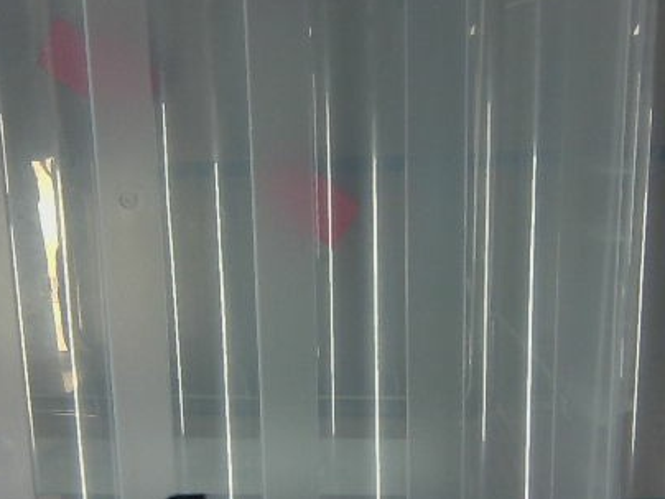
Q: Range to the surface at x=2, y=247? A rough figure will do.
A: Measured from the camera, the surface at x=2, y=247 is 31cm away.
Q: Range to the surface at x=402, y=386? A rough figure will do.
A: Measured from the camera, the surface at x=402, y=386 is 31cm away.
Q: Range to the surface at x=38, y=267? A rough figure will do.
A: Measured from the camera, the surface at x=38, y=267 is 31cm away.
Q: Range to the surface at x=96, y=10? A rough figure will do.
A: Measured from the camera, the surface at x=96, y=10 is 29cm away.
